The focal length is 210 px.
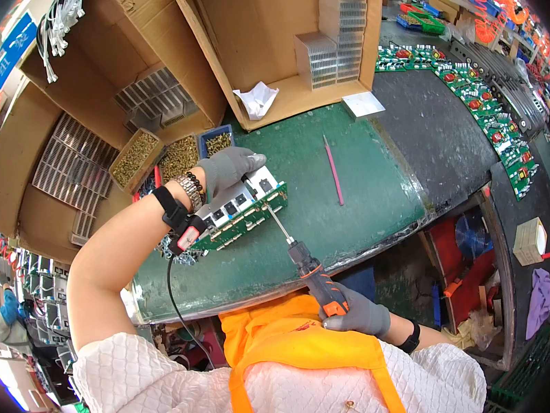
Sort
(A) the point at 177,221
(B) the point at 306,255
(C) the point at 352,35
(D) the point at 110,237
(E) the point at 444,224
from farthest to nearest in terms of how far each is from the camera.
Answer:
(E) the point at 444,224, (C) the point at 352,35, (B) the point at 306,255, (A) the point at 177,221, (D) the point at 110,237

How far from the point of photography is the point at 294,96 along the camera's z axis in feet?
1.84

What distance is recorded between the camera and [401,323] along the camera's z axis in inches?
11.07

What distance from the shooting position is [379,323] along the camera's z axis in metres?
0.27

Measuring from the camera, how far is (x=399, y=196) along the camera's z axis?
1.462 feet

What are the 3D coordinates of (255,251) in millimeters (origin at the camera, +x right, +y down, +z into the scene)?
(-43, 100, 465)

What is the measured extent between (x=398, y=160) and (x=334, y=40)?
36.2 centimetres

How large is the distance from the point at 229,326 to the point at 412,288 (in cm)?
106.2

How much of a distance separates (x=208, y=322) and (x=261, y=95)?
87.9cm

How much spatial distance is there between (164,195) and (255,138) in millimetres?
355

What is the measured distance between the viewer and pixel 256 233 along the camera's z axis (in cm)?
47.5

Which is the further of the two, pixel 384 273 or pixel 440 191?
pixel 384 273

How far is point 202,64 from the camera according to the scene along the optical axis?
39.6 cm

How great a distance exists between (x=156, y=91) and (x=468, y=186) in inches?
39.15

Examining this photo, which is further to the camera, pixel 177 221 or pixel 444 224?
pixel 444 224

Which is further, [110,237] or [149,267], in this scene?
[149,267]

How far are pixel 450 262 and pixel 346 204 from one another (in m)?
0.75

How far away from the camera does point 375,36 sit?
1.222 feet

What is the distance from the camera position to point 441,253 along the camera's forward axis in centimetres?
73.5

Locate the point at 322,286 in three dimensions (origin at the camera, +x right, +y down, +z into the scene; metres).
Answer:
(0.075, 0.127, 0.312)

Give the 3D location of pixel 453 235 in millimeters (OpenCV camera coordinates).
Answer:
(840, 144, 725)

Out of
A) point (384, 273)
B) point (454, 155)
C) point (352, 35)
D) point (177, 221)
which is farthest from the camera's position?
point (384, 273)

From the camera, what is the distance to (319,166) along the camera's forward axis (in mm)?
499
